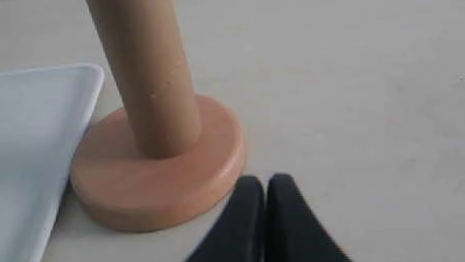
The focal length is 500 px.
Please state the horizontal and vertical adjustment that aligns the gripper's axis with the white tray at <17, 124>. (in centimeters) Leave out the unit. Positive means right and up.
-21.5, -11.8
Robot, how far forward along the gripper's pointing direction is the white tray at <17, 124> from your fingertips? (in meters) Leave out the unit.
0.299
